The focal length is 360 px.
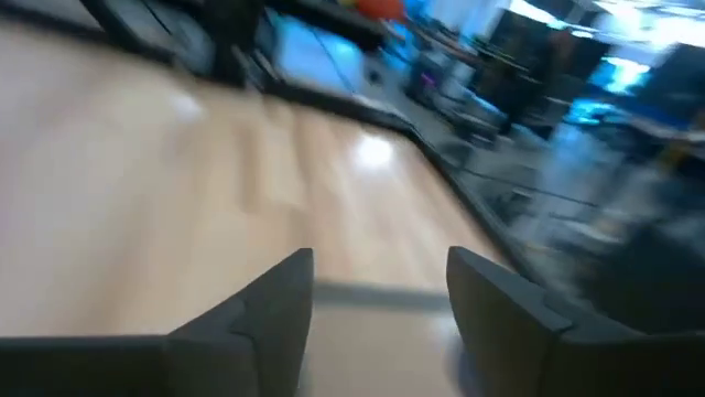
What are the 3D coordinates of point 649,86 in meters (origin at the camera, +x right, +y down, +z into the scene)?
(1.994, -0.762, 2.350)

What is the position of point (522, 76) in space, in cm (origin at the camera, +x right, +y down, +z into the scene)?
(209.0, -150.1, 427.8)

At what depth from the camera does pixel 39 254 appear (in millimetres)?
224

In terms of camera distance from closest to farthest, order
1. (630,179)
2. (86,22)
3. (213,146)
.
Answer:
(213,146) → (86,22) → (630,179)

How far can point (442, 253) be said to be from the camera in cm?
40.3

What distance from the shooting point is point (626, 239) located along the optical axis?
2047mm

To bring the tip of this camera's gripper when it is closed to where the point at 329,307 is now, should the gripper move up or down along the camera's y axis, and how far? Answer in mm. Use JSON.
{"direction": "down", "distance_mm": 63}

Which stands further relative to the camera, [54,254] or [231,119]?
[231,119]

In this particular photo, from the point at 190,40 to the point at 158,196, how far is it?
43.7cm

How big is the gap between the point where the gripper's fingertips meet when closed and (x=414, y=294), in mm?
231

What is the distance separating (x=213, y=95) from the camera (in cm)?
53.7

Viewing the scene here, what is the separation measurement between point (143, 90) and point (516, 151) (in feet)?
15.539

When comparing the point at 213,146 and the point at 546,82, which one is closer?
the point at 213,146

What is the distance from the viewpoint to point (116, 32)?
51.4 cm

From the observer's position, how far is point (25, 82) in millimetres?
381

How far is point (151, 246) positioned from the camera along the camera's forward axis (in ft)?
0.859

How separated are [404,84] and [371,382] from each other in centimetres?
513.7

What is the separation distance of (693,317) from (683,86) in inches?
53.30

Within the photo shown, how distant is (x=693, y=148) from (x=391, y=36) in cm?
229.5

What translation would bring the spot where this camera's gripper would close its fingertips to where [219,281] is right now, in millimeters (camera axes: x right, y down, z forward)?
(-104, 39, 149)

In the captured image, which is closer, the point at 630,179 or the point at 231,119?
the point at 231,119

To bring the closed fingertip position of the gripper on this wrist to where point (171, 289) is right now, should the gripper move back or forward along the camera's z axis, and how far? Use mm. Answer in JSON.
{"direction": "forward", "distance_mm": 129}

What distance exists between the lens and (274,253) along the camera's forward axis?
0.304 metres

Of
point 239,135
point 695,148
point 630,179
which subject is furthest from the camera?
point 630,179

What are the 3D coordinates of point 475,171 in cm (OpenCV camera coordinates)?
(118.5, -28.1, 335.5)

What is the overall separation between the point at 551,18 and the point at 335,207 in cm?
509.2

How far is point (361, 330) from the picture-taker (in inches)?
10.54
